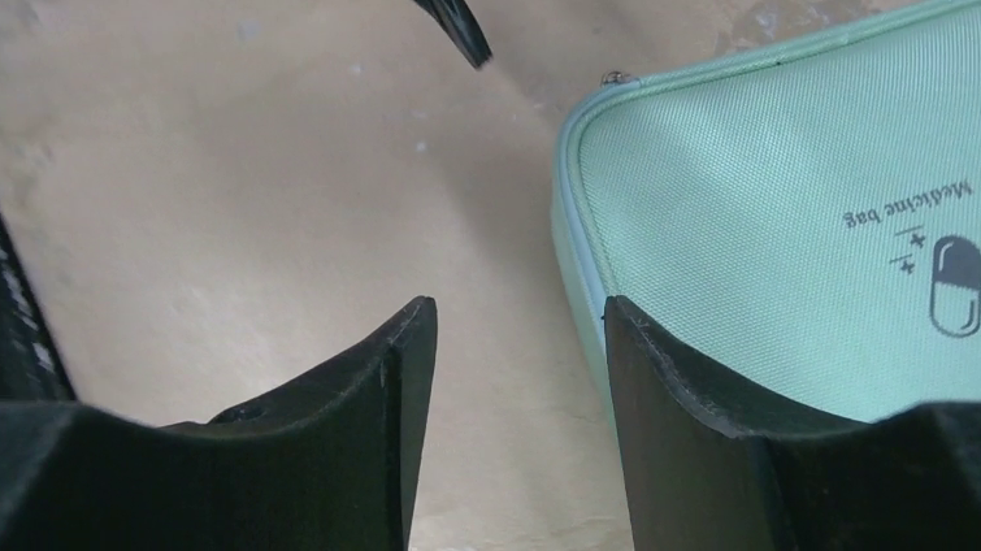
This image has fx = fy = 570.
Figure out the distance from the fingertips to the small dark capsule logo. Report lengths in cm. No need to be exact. roughly 18 cm
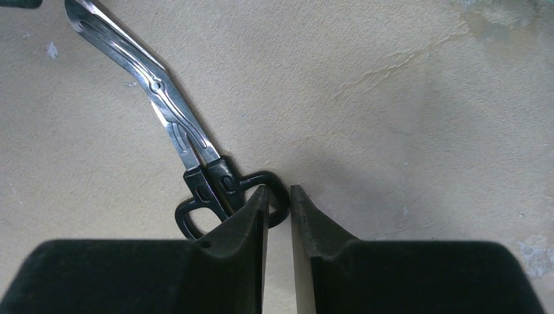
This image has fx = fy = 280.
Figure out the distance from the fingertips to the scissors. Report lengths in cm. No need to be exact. roughly 3 cm
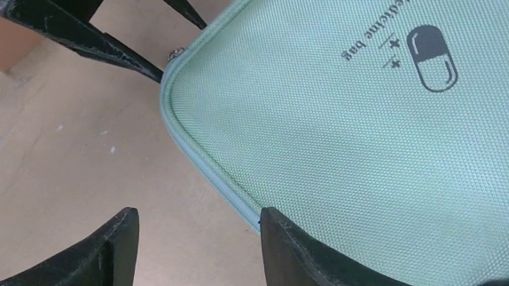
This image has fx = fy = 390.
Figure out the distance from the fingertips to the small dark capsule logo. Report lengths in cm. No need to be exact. roughly 16 cm
